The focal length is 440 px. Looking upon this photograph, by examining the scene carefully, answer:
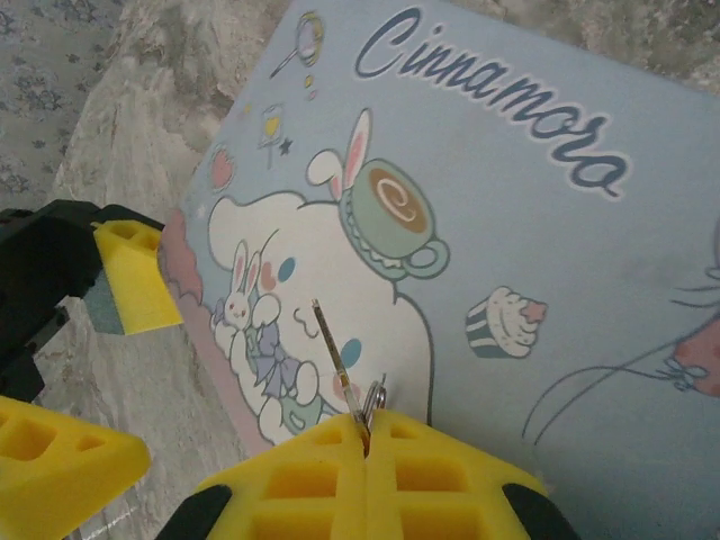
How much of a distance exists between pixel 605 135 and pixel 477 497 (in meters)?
0.067

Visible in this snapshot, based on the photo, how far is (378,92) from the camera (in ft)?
0.393

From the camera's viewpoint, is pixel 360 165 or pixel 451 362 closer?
pixel 451 362

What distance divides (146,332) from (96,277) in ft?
0.476

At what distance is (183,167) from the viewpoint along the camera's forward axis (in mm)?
331

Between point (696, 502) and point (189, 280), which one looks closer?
point (696, 502)

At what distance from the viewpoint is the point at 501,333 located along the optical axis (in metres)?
0.085

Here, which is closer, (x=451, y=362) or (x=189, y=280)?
(x=451, y=362)

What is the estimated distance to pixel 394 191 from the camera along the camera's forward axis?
109mm

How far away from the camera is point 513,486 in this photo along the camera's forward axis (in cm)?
6.3

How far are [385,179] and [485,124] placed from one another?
28mm

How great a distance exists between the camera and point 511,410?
3.21 inches

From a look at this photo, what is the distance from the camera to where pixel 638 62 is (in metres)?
0.147

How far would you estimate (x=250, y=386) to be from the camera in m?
0.128

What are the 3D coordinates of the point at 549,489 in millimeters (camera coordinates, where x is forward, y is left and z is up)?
(76, -32, -38)

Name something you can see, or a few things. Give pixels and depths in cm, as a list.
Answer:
- key (329, 342): 10.9 cm

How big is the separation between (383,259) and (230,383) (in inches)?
2.58

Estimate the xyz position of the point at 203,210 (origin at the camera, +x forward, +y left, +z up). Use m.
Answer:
(0.164, 0.060, 0.022)
